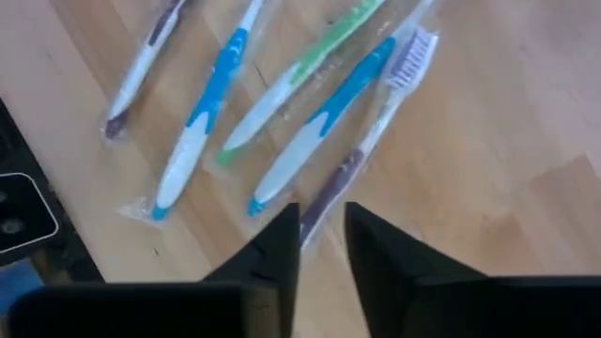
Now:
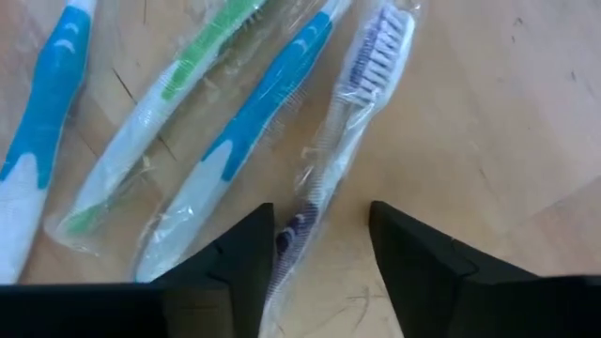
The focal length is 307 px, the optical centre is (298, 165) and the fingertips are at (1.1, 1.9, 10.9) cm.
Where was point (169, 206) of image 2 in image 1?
[283, 150]
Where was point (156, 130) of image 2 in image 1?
[281, 103]
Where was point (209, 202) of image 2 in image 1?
[308, 150]
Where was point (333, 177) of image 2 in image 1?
[376, 134]
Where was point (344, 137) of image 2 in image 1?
[385, 109]
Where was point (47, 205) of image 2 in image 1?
[206, 145]
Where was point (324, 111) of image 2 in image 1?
[374, 91]
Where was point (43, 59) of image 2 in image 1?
[221, 57]
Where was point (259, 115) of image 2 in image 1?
[346, 97]
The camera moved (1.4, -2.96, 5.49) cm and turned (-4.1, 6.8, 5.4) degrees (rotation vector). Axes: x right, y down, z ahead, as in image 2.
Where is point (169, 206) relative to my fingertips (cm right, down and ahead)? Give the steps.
Same point in image 1: (283, 150)
Lens distortion: small
Without the rotation = (283, 150) rotated by (4.1, -6.8, -5.4) degrees = (243, 131)
Shift in y = 131 − 206 = -75 px
Pixels from centre = 131 − 165 = -34 px
Depth = (focal length × move down − pixels from centre × move ahead) ÷ shift = (307 × (-2.96) − (-34) × 5.49) ÷ (-75) = (-908.72 − (-186.66)) ÷ (-75) = -722.06 ÷ (-75) = 9.6 cm
Right of the camera = (x − centre x) × depth ÷ focal length = (169 − 298) × 9.6 ÷ 307 = -4.0 cm
Down from the camera = (y − centre y) × depth ÷ focal length = (206 − 165) × 9.6 ÷ 307 = 1.3 cm
From the fingertips = (right, down, depth) − fingertips = (-4.0, 1.3, 9.6) − (1.1, 1.9, 10.9) = (-5.1, -0.6, -1.3) cm
Would the fingertips close on that exact spot? no
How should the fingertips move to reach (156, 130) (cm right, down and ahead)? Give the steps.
Same point in image 1: (281, 103)
Lens distortion: small
Without the rotation = (281, 103) rotated by (4.1, -6.8, -5.4) degrees = (236, 82)
Shift in x = 236 − 156 = 80 px
Pixels from centre = 236 − 298 = -62 px
Depth = (focal length × move right − pixels from centre × move ahead) ÷ shift = (307 × 1.4 − (-62) × 5.49) ÷ 80 = (429.8 − (-340.38)) ÷ 80 = 770.18 ÷ 80 = 9.6 cm
Right of the camera = (x − centre x) × depth ÷ focal length = (156 − 298) × 9.6 ÷ 307 = -4.4 cm
Down from the camera = (y − centre y) × depth ÷ focal length = (130 − 165) × 9.6 ÷ 307 = -1.1 cm
From the fingertips = (right, down, depth) − fingertips = (-4.4, -1.1, 9.6) − (1.1, 1.9, 10.9) = (-5.5, -3.0, -1.3) cm
Would the fingertips close on that exact spot? no
